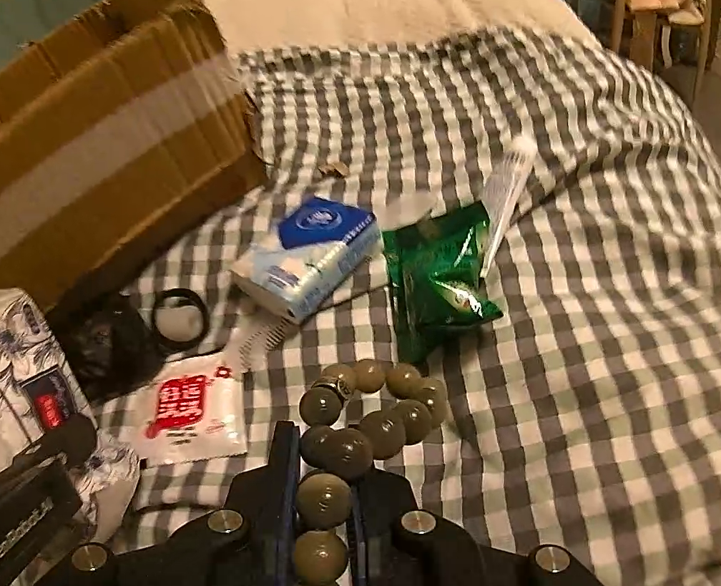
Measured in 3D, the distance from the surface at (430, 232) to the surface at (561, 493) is 0.142 m.
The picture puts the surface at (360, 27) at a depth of 0.399 m.
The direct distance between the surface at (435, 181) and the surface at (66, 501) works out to 0.267 m.
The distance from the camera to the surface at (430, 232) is 0.229 m.
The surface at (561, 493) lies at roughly 0.142 m from the camera.
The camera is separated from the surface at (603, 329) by 0.182 m.
